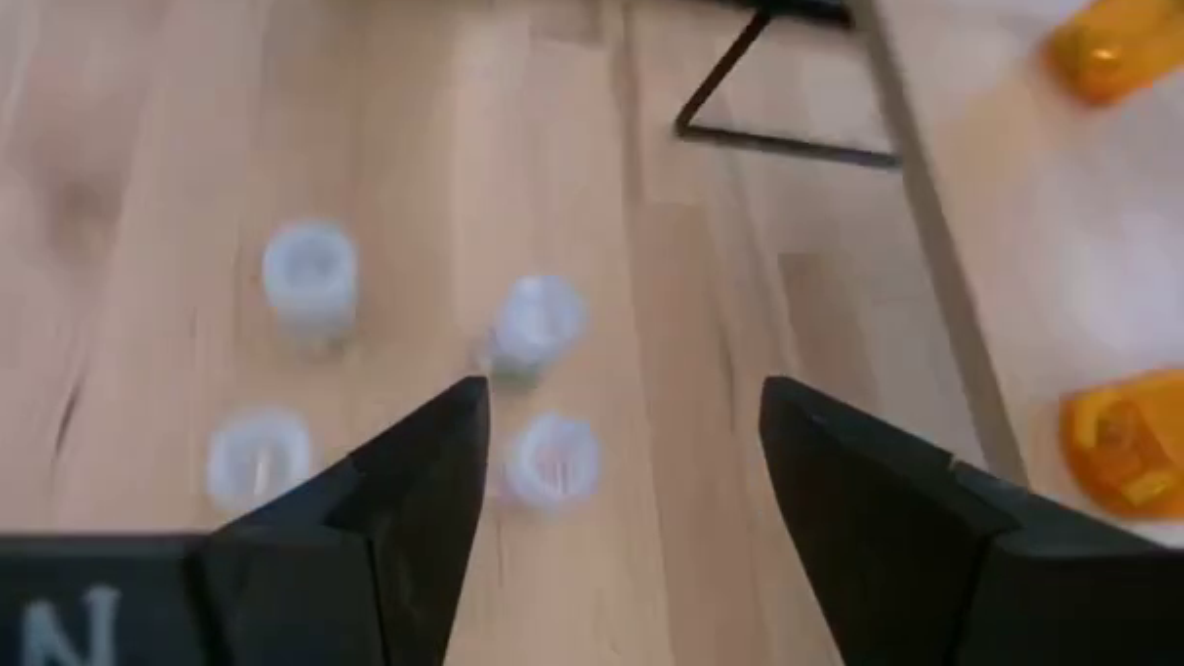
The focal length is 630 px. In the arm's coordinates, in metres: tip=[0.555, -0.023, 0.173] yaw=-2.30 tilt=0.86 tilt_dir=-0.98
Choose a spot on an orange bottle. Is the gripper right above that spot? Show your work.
Orange bottle: pixel (1120, 418)
Where the gripper would land: (463, 538)
Offset right in the image: about 0.156 m
Offset up in the image: about 0.020 m
Image right, in the arm's axes = (cos(yaw), sin(yaw)) = (cos(-2.30), sin(-2.30)) = (-0.666, -0.746)
Image up, in the arm's axes = (-sin(yaw), cos(yaw)) = (0.746, -0.666)
Move = offset right * image right + offset up * image up = 0.156 * (-0.666, -0.746) + 0.020 * (0.746, -0.666) = (-0.089, -0.130) m
Target = tip + move = (0.555, -0.023) + (-0.089, -0.130) = (0.466, -0.153) m
Length of the move = sqrt((-0.089)^2 + (-0.130)^2) = 0.158 m
Lined up (within 0.02 m)? 0.158 >= 0.02, so no
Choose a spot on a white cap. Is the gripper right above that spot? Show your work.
White cap: pixel (260, 442)
Where the gripper would land: (463, 538)
Offset right in the image: about -0.073 m
Offset up in the image: about 0.018 m
Image right, in the arm's axes = (cos(yaw), sin(yaw)) = (cos(-2.30), sin(-2.30)) = (-0.666, -0.746)
Image up, in the arm's axes = (-sin(yaw), cos(yaw)) = (0.746, -0.666)
Move = offset right * image right + offset up * image up = -0.073 * (-0.666, -0.746) + 0.018 * (0.746, -0.666) = (0.062, 0.042) m
Target = tip + move = (0.555, -0.023) + (0.062, 0.042) = (0.617, 0.019) m
Length of the move = sqrt(0.062^2 + 0.042^2) = 0.075 m
Lined up (within 0.02 m)? 0.075 >= 0.02, so no
